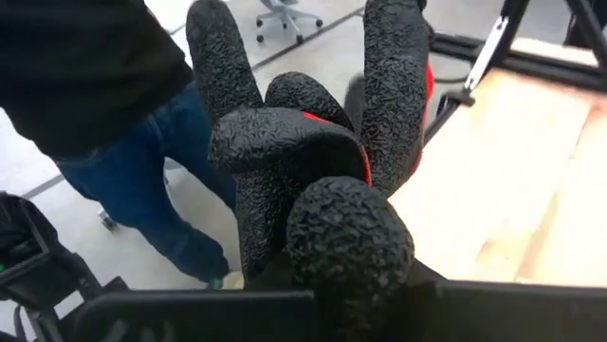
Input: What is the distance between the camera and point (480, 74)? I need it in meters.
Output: about 0.659 meters
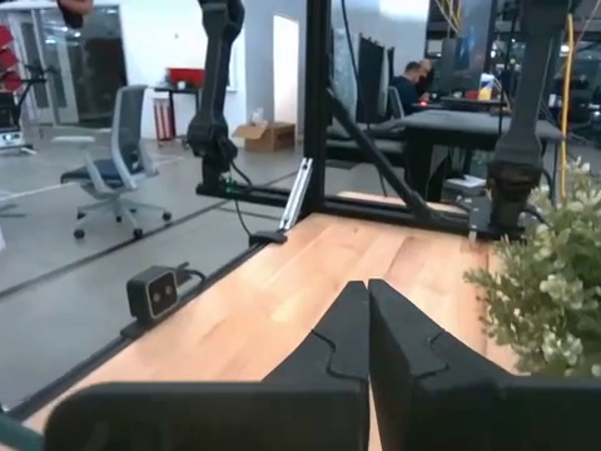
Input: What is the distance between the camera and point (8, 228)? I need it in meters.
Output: about 3.040 meters
